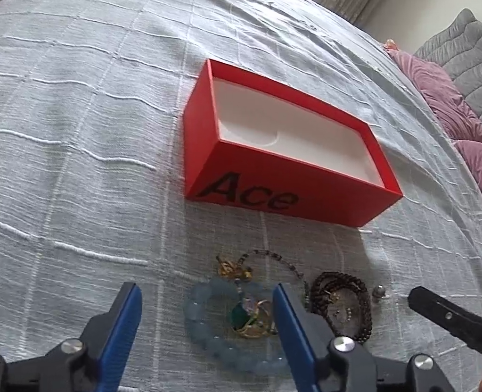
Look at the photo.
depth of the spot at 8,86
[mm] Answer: 171
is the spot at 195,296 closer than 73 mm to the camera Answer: no
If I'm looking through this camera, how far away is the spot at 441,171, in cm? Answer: 52.5
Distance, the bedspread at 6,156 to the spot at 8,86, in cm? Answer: 8.2
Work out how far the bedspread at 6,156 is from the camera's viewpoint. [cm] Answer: 14.2
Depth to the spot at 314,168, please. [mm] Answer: 179
